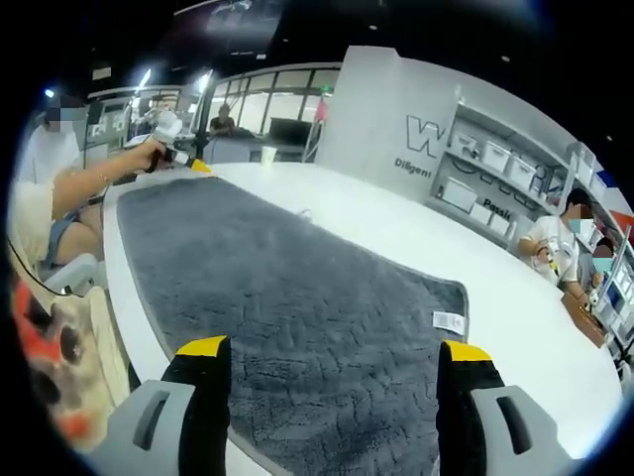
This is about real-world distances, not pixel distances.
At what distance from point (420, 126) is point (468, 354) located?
9.426 feet

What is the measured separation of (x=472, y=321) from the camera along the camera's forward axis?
26.2cm

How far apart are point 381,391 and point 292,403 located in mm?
76

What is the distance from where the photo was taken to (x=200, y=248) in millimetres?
253

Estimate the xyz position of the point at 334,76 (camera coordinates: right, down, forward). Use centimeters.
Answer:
(10.8, -303.4, 283.9)

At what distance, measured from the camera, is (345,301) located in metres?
0.241

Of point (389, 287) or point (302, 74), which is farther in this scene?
point (302, 74)

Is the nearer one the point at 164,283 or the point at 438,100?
the point at 164,283

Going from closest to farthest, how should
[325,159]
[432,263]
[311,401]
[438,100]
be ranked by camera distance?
[311,401], [432,263], [438,100], [325,159]

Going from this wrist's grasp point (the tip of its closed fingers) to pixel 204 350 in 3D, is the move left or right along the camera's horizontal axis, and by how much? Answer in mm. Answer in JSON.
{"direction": "left", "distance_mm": 75}

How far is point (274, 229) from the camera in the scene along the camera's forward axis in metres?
0.353

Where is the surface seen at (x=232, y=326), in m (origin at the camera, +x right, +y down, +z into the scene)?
(-0.088, 0.073, 0.168)

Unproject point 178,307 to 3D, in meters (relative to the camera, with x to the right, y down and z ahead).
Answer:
(-0.148, 0.060, 0.163)

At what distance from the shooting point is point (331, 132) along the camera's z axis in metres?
2.693

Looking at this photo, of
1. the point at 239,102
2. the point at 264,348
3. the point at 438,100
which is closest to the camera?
the point at 264,348

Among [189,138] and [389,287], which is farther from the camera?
[189,138]

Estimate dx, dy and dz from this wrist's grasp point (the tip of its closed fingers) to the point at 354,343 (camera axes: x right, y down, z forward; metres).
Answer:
(0.014, 0.039, 0.061)

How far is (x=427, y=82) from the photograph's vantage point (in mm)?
1907

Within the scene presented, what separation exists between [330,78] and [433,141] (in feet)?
7.334

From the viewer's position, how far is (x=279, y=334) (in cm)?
17.7

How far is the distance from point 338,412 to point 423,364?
0.348 ft

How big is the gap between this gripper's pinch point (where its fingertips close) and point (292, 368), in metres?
0.064

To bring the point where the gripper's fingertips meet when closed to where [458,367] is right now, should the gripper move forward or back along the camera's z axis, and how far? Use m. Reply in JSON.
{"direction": "back", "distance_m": 0.055}

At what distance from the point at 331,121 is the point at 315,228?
9.339ft

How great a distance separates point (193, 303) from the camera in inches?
6.83

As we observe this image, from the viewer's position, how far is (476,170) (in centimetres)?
198.2

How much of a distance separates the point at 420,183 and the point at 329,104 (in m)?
1.718
